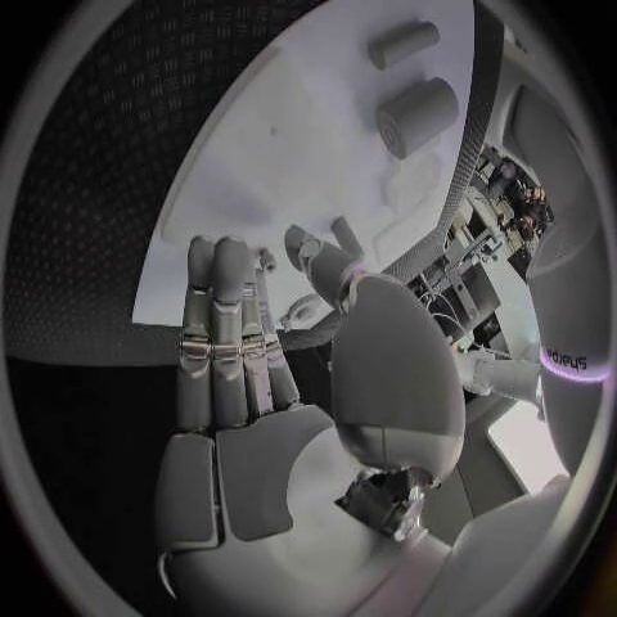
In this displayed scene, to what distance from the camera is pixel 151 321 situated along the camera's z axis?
0.486 feet

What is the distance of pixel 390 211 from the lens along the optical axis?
0.198 m

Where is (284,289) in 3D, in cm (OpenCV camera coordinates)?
(-2.7, -1.9, 23.4)

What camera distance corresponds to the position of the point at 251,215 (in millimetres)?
116

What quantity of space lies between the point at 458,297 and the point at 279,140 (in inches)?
55.63

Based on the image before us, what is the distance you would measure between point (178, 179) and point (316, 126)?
8.8 cm

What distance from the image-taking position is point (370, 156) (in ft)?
0.392

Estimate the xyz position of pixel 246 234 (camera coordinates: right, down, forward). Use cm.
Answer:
(-4.6, -4.6, 12.7)

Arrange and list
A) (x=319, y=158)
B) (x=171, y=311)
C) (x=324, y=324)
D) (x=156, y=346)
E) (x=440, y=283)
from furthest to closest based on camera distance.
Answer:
(x=440, y=283) → (x=324, y=324) → (x=156, y=346) → (x=171, y=311) → (x=319, y=158)

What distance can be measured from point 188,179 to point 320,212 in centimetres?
11.1

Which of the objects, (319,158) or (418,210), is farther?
(418,210)

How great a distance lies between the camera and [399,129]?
0.082 meters

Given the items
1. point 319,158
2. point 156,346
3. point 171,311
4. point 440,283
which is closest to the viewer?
point 319,158

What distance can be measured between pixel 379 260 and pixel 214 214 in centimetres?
28.9

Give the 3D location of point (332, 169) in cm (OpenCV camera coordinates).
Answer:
(2.2, -8.6, 11.7)

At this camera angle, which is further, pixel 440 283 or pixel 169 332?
pixel 440 283

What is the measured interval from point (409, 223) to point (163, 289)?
0.332 meters

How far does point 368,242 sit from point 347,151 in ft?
0.463

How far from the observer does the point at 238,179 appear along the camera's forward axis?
0.298ft

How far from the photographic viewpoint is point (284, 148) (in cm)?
9.0

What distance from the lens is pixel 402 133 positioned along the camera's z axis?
0.083 m

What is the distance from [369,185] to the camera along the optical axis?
0.147 meters
